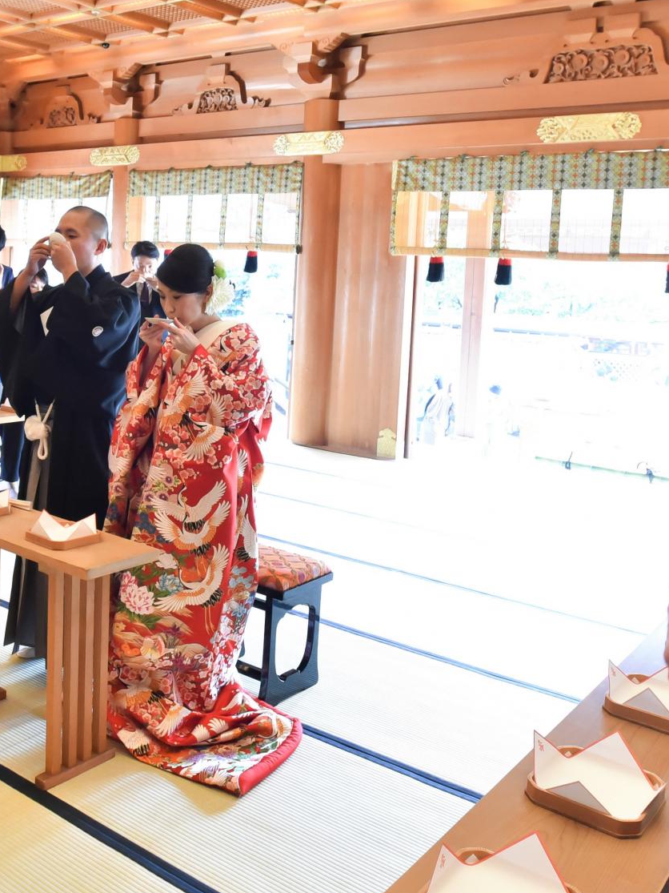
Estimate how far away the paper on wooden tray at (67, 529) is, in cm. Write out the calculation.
Edges: (29, 529), (98, 532)
Physical size ≈ 21.6 cm
Size in pixels = √((98 − 29)² + (532 − 529)²) = 69 px
Focal length ≈ 870 px
Distance = focal length × physical size ÷ size in pixels = 870 × 21.6 ÷ 69 = 272.3 cm
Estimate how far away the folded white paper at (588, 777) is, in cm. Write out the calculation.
Edges: (534, 737), (663, 787)
Physical size ≈ 24.7 cm
Size in pixels = √((663 − 534)² + (787 − 737)²) = 138 px
Distance = focal length × physical size ÷ size in pixels = 870 × 24.7 ÷ 138 = 155.7 cm
